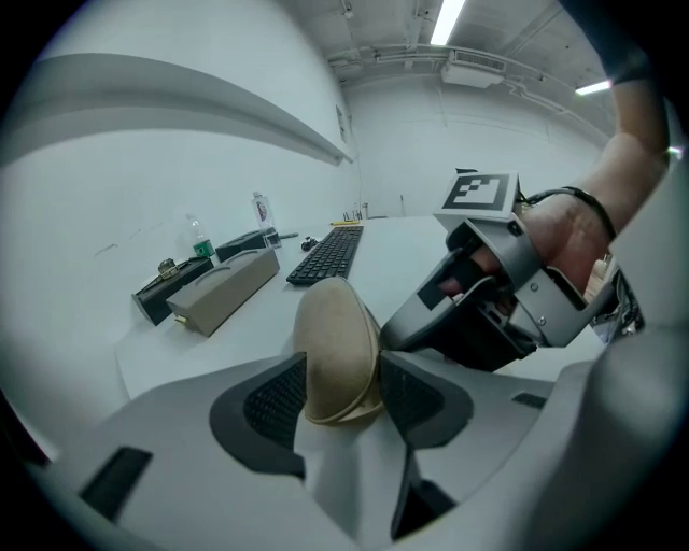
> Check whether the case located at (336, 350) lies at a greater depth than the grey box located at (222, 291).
no
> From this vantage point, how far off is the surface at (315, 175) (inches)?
roughly 57.4 in
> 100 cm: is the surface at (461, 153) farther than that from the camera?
yes
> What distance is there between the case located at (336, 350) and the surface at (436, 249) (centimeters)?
roughly 41.6 cm
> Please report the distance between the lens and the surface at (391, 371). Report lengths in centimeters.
roughly 7.7 cm
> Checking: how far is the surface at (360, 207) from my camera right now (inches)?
roughly 108.7 in
